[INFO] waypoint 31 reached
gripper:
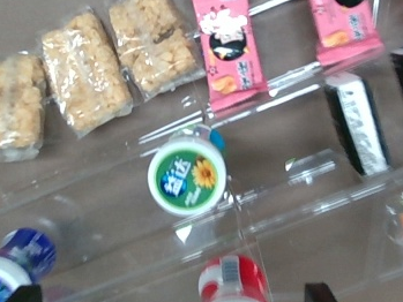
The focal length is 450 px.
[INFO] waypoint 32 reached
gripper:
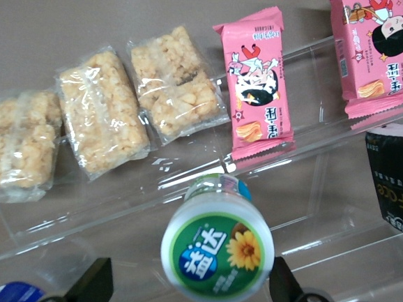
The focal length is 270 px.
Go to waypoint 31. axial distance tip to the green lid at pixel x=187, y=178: 16 centimetres
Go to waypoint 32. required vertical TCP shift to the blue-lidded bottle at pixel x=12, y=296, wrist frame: down: 5 centimetres
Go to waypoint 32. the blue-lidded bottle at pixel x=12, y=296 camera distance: 20 centimetres
